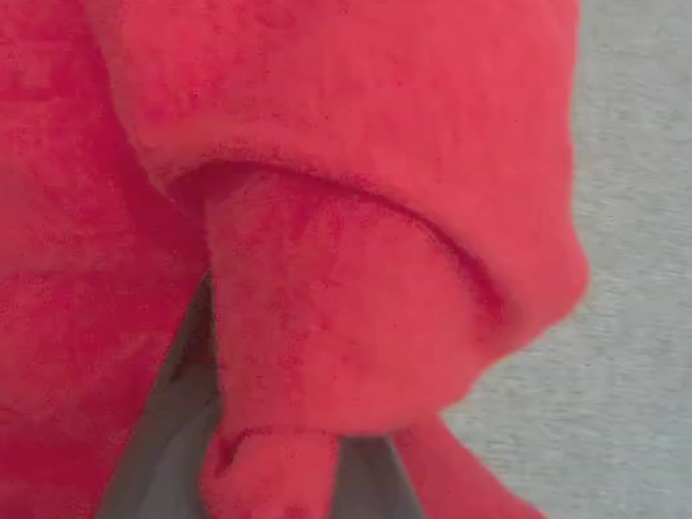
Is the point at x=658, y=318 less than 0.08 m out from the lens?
No
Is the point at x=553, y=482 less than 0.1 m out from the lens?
No
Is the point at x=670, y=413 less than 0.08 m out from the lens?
No
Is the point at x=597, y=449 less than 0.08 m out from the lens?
No
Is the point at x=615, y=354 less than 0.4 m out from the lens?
Yes
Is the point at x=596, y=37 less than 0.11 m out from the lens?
No
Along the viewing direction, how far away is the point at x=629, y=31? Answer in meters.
0.20
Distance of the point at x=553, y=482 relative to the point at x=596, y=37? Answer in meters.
0.12
